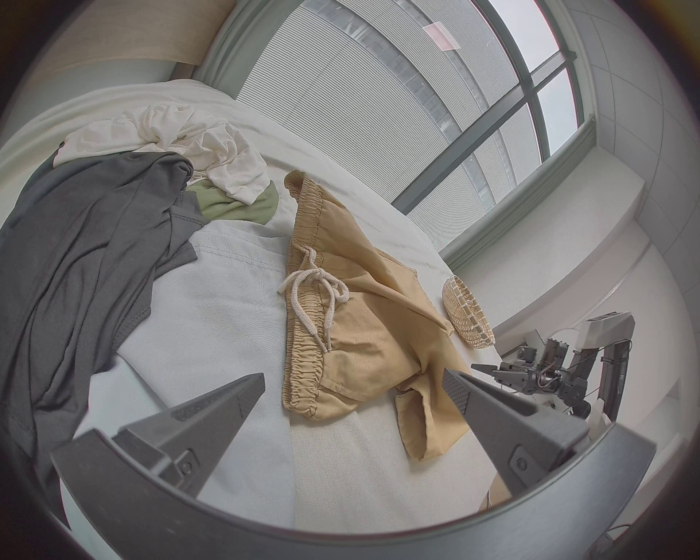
<question>Which has the larger depth value, the spot at pixel (381,110) or the spot at pixel (271,150)?</question>
<answer>the spot at pixel (381,110)</answer>
<question>How far into the scene is the spot at pixel (481,278), counting from the camera? (in centimetres)</question>
<answer>178.4 cm</answer>
<question>farther from camera: the spot at pixel (405,324) than the spot at pixel (180,218)? (yes/no)</question>
<answer>yes</answer>
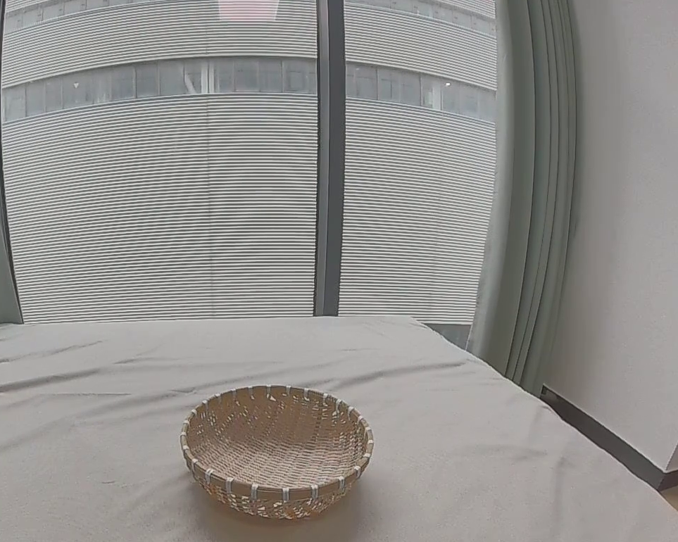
<question>Which has the larger depth value, the spot at pixel (545,282) or the spot at pixel (246,393)?</question>
<answer>the spot at pixel (545,282)</answer>
<question>How far into the scene is the spot at pixel (104,443), counting from the camera? (in centimetres)</question>
<answer>48.7 cm</answer>
